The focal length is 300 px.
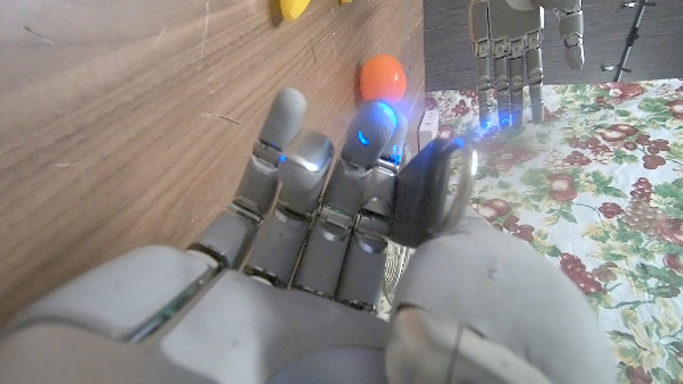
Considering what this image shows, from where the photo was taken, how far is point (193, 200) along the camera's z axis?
0.704ft

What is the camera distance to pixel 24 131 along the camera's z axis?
137mm

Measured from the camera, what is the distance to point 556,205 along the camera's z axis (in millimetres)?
657

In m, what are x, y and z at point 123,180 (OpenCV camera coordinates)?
(-0.123, -0.005, 0.173)

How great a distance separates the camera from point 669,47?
1.511 m

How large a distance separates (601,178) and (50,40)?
918mm

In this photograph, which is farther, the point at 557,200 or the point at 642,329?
the point at 557,200

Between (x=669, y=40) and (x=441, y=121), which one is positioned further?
(x=669, y=40)

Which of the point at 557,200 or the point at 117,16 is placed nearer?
the point at 117,16

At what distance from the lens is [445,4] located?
192.1cm

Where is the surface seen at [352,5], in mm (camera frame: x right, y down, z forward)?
(17, -246, 449)

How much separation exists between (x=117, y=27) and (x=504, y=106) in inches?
18.11

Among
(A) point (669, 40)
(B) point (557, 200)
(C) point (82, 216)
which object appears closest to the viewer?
(C) point (82, 216)

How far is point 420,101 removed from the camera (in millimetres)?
965

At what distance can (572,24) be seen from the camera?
38.8 centimetres

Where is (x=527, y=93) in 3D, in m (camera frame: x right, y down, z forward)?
(0.271, -0.131, 0.433)

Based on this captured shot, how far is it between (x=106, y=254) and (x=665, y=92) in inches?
50.50

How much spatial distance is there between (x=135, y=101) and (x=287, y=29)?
17.8 centimetres

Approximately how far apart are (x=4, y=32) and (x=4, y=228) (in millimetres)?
75

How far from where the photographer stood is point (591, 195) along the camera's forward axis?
2.142ft

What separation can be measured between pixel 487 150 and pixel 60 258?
92.9cm

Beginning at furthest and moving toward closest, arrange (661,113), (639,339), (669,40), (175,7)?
(669,40) > (661,113) > (639,339) > (175,7)

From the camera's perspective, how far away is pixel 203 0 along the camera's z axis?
0.219m
